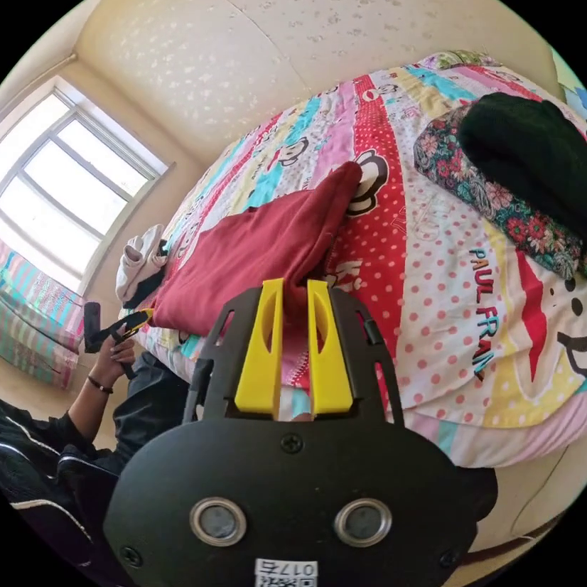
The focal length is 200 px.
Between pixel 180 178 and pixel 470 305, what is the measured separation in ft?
7.522

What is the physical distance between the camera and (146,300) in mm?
727

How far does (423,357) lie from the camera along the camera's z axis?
0.159 metres

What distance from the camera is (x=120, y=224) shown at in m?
1.262

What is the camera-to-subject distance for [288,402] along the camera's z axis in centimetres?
22.5

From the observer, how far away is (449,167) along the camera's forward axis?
0.679 feet

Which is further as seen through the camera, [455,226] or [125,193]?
[125,193]

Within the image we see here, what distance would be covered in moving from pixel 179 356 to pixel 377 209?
19.70 inches

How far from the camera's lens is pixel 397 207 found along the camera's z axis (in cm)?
27.0

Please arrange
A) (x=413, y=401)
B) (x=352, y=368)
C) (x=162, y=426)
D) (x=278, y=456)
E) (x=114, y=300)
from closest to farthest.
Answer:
(x=278, y=456)
(x=352, y=368)
(x=413, y=401)
(x=162, y=426)
(x=114, y=300)

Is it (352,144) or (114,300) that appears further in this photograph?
(114,300)

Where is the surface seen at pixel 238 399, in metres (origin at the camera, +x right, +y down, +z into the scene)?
(-0.019, 0.036, 0.061)

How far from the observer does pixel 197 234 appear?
70.2 cm

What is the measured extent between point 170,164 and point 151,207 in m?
0.526

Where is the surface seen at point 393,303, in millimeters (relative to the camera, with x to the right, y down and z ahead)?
(108, 11, 200)

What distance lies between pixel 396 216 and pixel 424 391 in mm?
239

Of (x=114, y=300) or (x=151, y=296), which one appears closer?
(x=151, y=296)

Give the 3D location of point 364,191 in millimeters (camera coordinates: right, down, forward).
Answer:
(131, -187, 327)

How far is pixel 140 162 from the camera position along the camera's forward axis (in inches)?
55.08

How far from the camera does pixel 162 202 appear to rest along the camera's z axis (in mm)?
1511

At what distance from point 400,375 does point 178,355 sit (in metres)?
0.446

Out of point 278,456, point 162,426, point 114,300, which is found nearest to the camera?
point 278,456

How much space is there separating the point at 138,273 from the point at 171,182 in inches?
57.62
